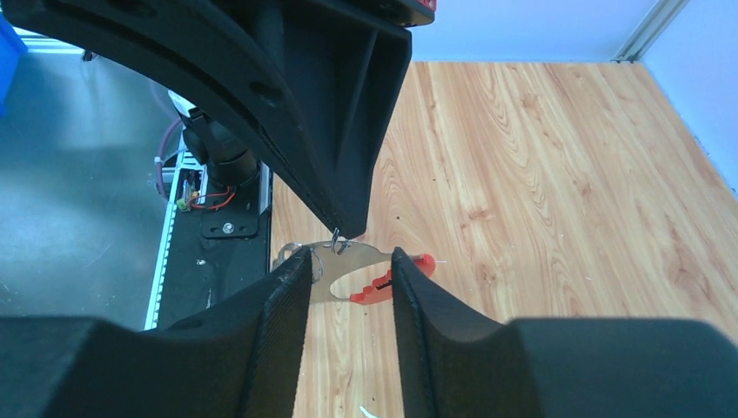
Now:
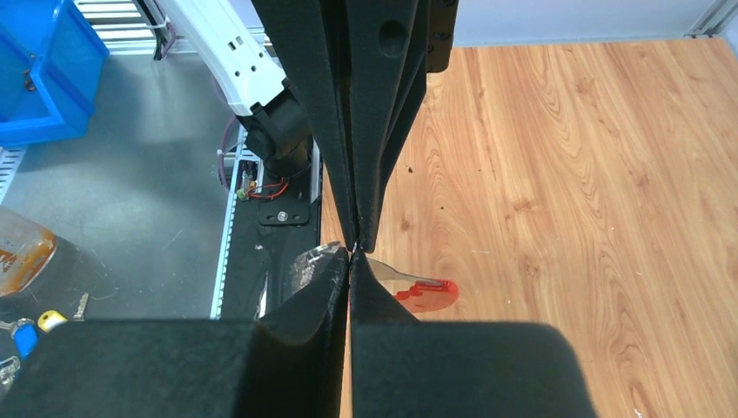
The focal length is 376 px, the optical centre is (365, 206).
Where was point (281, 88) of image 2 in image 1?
hidden
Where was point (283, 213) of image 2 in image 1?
[229, 225]
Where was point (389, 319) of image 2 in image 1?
on the gripper
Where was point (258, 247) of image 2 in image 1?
[201, 262]
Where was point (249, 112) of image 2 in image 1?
[187, 115]
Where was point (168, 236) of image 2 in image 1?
[93, 252]
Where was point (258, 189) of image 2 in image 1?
[200, 199]
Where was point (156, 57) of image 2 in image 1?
[85, 58]
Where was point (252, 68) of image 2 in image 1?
hidden
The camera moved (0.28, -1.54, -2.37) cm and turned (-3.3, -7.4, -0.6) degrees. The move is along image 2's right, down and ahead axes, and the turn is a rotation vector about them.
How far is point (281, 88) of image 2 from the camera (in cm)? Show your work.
In image 1: hidden, so can't triangulate
Depth by eye ≈ 42.0 cm
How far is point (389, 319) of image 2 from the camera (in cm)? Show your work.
In image 1: it moves with the camera, so can't triangulate
Depth by eye ≈ 7.9 cm
